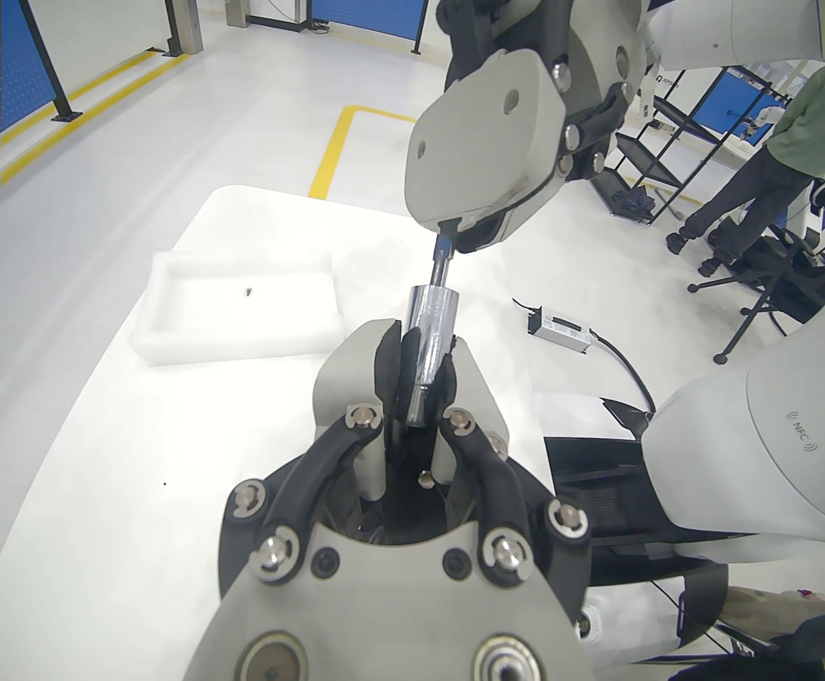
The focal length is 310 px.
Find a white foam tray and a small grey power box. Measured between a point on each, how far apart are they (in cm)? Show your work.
White foam tray: at (237, 310), depth ≈ 43.5 cm
Small grey power box: at (560, 328), depth ≈ 138.8 cm
Gap across the image ≈ 97.7 cm
Depth gap = 138.8 - 43.5 = 95.3 cm
Total distance = sqrt(gap across the image^2 + depth gap^2) = sqrt(97.7^2 + 95.3^2) = 136.5 cm
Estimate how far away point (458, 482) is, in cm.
7.8
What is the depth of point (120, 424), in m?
0.34
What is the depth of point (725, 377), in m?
0.35
